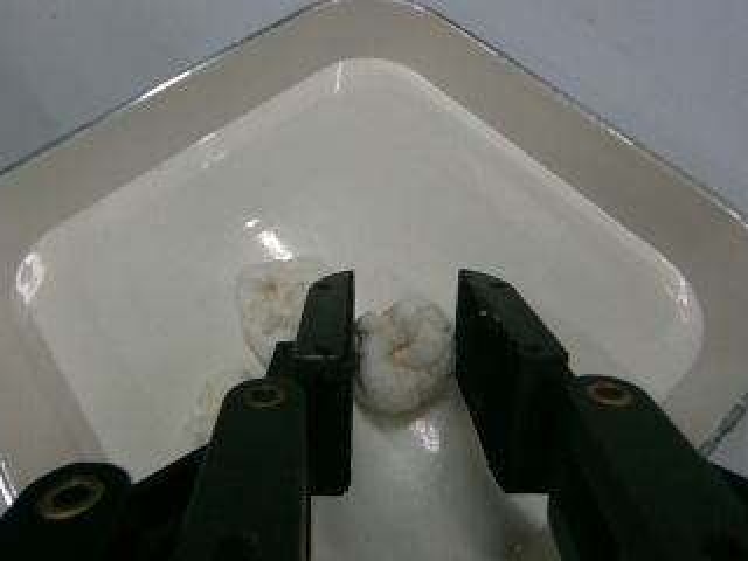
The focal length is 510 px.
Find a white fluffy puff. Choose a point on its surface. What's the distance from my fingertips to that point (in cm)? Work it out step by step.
Where the fingertips would meet: at (403, 309), depth ≈ 11.2 cm
White fluffy puff: at (407, 340), depth ≈ 9.3 cm
Ahead = object depth - fingertip depth = 9.3 - 11.2 = -1.9 cm
Right of the fingertips ≈ -0.1 cm
Down from the fingertips ≈ 0.4 cm
Straight-line distance = √(ahead² + right² + down²) = √((-1.9)² + (-0.1)² + 0.4²) = 1.9 cm
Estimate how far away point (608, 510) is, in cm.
5.2
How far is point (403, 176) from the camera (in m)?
0.142
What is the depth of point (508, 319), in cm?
7.6
